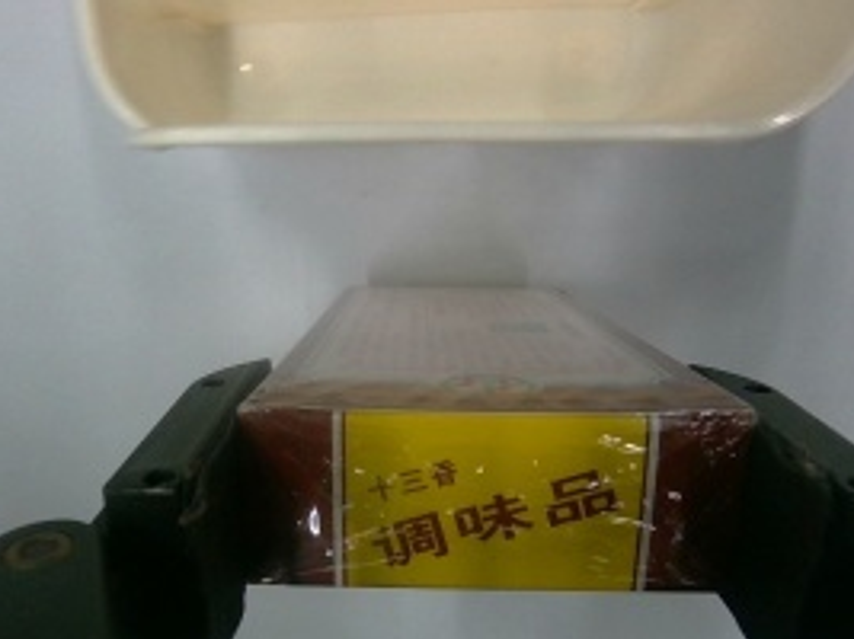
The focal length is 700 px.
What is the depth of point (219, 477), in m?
0.074
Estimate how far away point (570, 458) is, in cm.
7.7
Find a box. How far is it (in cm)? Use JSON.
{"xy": [494, 452], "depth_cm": 7.6}
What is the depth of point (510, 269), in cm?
20.8
